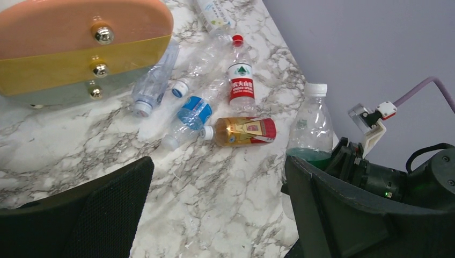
Operator: To get the marble onto the bottle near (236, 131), is the required image direction down or up?
Options: up | down
Robot: up
Operator: which way sideways does the marble need to go in the picture to line up with the gripper?
Options: right | left
Robot: right
Operator: Should the gripper translate right or left in the image frame to increase separation from the bottle?
Options: right | left
Robot: left
Operator: Looking at this image, if the gripper moves 33 cm forward, will the fingertips travel beyond the bottle?
Options: Yes | No
Robot: Yes
